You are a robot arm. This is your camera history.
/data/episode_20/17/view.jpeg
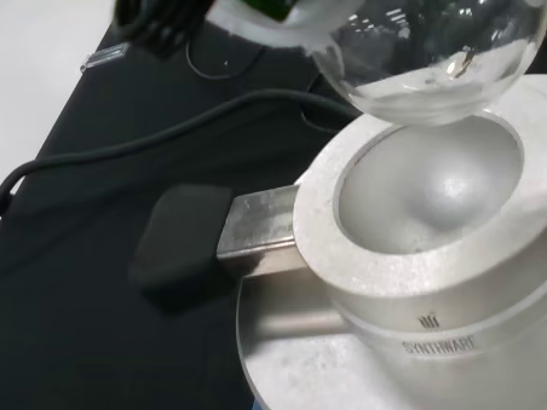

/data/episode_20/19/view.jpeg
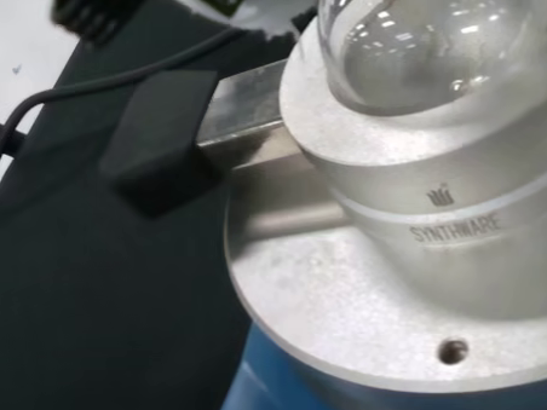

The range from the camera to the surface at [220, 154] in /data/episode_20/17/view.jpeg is 469 millimeters.
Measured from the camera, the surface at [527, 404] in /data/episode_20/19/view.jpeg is 134 millimeters away.
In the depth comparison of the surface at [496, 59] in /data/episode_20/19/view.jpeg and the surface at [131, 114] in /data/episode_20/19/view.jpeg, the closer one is the surface at [496, 59] in /data/episode_20/19/view.jpeg.
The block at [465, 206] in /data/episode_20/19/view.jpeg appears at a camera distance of 145 millimeters.
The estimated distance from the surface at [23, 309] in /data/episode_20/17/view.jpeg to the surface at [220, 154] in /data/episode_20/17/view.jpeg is 151 millimeters.
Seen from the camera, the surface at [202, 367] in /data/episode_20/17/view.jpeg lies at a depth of 350 millimeters.
